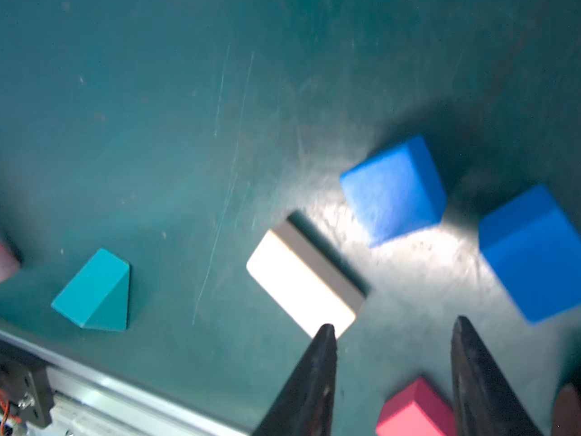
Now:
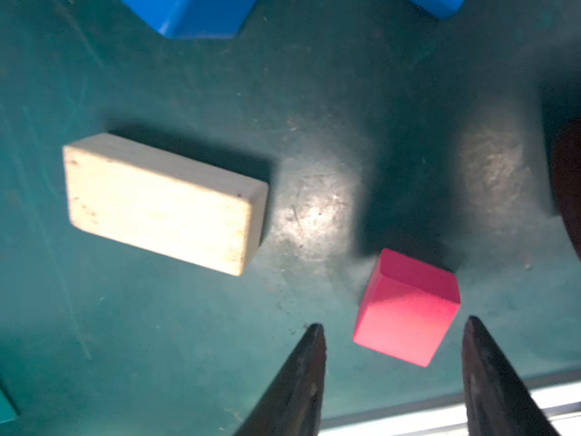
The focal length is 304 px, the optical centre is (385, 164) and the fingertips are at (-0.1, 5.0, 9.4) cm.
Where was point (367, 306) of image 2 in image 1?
[394, 412]
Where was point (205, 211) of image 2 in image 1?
[319, 297]
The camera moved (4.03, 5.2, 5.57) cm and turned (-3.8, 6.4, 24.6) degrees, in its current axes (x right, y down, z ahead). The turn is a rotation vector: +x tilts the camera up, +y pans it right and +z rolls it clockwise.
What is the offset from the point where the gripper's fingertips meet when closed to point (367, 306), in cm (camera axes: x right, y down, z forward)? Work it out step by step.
Match in image 1: (394, 412)
Lens distortion: small, but non-square pixels can throw off triangulation
Depth ≈ 10.7 cm
Right of the camera ≈ -0.6 cm
Down from the camera ≈ 4.7 cm
Offset = (right, down, depth) − fingertips = (-0.6, 4.7, 10.7) − (-0.1, 5.0, 9.4) = (-0.5, -0.3, 1.3) cm
If I closed now, would that point be between the fingertips? maybe
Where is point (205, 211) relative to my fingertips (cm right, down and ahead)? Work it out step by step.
Match in image 1: (319, 297)
Lens distortion: small
Corrected for the turn = (319, 297) rotated by (3.8, -6.4, -24.6) degrees = (343, 299)
Shift in x = 343 − 205 = 138 px
Pixels from centre = 343 − 385 = -42 px
Depth = (focal length × move right − pixels from centre × move ahead) ÷ shift = (304 × 4.03 − (-42) × 5.57) ÷ 138 = (1225.12 − (-233.94)) ÷ 138 = 1459.06 ÷ 138 = 10.6 cm
Right of the camera = (x − centre x) × depth ÷ focal length = (205 − 385) × 10.6 ÷ 304 = -6.3 cm
Down from the camera = (y − centre y) × depth ÷ focal length = (211 − 164) × 10.6 ÷ 304 = 1.6 cm
Offset = (right, down, depth) − fingertips = (-6.3, 1.6, 10.6) − (-0.1, 5.0, 9.4) = (-6.2, -3.4, 1.2) cm
If I closed now, would that point be between the fingertips? no
